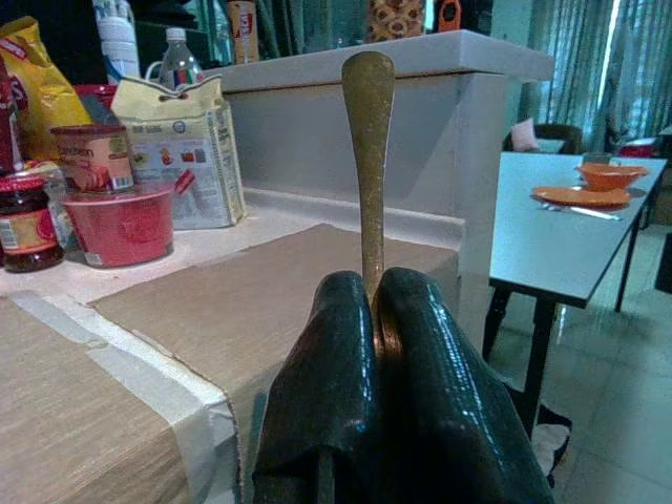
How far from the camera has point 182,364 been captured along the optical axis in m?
0.310

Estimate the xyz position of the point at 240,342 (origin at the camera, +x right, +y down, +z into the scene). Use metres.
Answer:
(-0.077, 0.074, 0.336)

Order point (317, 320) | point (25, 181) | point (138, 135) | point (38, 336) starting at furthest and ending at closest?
point (138, 135)
point (25, 181)
point (38, 336)
point (317, 320)

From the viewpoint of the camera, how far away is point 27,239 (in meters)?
0.502

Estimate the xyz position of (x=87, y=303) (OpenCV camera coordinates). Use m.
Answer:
(-0.254, 0.056, 0.428)

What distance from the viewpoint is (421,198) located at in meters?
0.556

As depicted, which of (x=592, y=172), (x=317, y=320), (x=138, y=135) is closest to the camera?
(x=317, y=320)

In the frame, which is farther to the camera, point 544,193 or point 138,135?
point 544,193

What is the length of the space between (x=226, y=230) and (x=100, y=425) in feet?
1.409

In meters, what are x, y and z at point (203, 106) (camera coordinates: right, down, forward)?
(-0.195, -0.205, 0.611)

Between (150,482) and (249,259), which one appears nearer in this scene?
(150,482)

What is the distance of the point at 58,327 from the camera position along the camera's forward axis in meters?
0.382

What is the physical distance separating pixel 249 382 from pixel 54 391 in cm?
13.0

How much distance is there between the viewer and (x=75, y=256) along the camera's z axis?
0.559m

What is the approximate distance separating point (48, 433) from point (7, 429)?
0.088 ft

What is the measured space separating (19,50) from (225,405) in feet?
1.766

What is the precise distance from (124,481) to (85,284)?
313mm

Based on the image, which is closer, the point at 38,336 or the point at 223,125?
the point at 38,336

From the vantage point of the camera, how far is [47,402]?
0.272 meters

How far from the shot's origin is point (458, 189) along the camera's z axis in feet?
1.713

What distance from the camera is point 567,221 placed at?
92.1cm

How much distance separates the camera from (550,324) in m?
0.632

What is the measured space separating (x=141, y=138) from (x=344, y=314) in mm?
616
